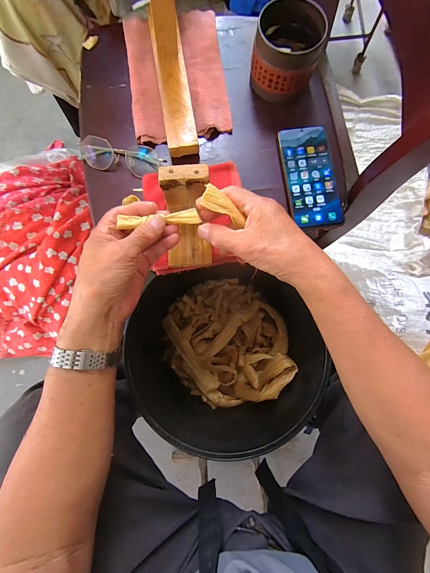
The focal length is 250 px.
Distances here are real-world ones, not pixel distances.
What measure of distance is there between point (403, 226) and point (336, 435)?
28.26 inches

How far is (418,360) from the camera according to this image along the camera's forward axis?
0.231 meters

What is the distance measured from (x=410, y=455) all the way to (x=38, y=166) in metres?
0.909

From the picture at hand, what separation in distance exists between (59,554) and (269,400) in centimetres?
37.1

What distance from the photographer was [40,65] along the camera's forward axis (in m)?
0.512

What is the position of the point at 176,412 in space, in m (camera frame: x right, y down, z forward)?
(-0.072, 0.237, 0.470)

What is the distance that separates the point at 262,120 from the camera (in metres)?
0.398

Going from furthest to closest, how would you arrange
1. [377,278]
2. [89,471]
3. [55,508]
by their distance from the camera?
1. [377,278]
2. [89,471]
3. [55,508]

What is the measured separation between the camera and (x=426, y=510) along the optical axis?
220 mm

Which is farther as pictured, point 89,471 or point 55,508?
point 89,471

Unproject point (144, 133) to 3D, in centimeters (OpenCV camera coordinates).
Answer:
(-10.8, -23.3, 38.0)

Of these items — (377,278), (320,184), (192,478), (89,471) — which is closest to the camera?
(89,471)

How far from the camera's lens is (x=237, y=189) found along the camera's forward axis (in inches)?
10.60

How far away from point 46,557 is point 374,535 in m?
0.337

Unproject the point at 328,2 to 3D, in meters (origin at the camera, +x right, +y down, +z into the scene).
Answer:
(0.176, -0.441, 0.388)

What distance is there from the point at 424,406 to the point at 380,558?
0.212 metres

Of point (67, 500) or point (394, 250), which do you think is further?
point (394, 250)

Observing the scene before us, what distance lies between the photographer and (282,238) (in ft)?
0.790

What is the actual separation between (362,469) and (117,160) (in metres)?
0.536

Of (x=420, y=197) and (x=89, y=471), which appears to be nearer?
(x=89, y=471)

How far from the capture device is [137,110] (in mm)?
387

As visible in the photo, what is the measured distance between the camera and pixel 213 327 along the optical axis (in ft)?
1.843

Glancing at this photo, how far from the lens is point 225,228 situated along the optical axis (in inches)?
10.51
